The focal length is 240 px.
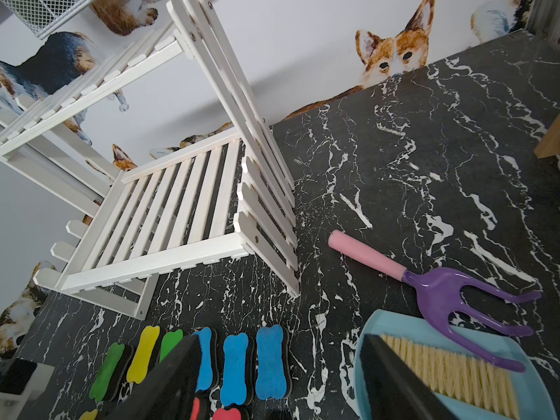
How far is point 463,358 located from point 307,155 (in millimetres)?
371

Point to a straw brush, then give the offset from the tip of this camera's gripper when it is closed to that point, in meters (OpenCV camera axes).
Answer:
(449, 370), offset (0.156, 0.089, 0.126)

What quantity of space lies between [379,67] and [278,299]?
0.506 m

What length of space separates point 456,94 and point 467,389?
41.7 cm

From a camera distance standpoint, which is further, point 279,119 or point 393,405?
point 279,119

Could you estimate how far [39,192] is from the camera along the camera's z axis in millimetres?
700

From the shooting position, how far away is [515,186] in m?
0.292

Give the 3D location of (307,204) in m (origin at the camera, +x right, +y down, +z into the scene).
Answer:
(0.047, -0.008, 0.412)

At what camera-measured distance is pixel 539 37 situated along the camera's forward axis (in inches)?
15.93

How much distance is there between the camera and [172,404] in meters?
0.072

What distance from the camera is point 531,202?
27.5 cm

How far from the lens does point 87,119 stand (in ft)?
2.144

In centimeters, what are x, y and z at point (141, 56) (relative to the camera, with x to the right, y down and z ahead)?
(-11.7, -12.2, 20.2)

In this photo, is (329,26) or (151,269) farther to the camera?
(329,26)

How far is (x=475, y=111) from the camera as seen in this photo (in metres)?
0.375

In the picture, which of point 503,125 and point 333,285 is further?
point 503,125

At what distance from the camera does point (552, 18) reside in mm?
424

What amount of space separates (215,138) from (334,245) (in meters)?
0.242
